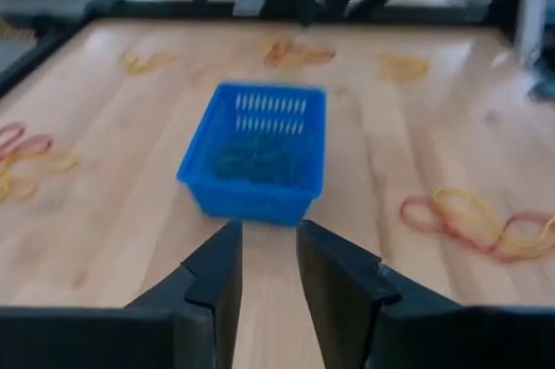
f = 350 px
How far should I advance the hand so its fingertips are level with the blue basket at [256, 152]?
24.7 cm
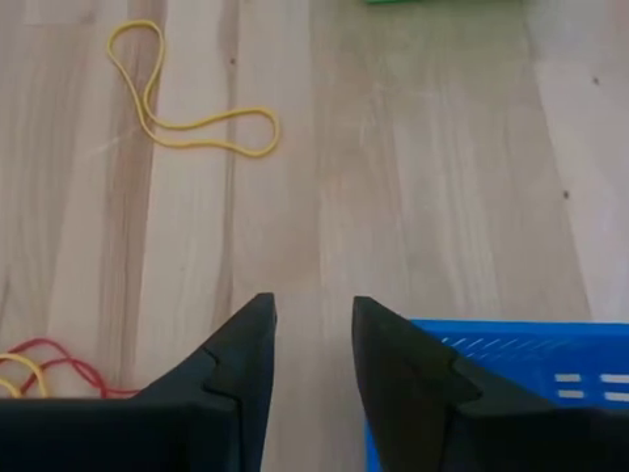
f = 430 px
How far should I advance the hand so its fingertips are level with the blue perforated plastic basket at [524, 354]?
6.4 cm
